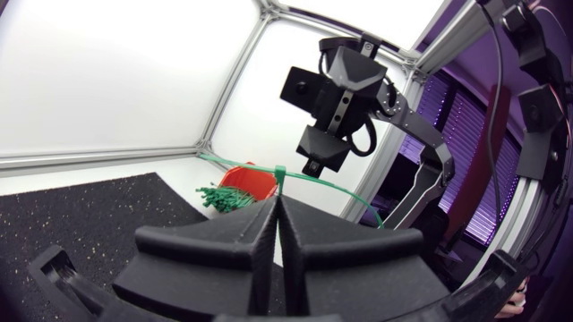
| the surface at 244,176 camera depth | 74.2 cm |
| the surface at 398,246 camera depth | 3.6 cm |
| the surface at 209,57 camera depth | 71.2 cm |
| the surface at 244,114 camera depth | 89.4 cm |
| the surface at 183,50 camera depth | 58.3 cm |
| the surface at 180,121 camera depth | 74.8 cm |
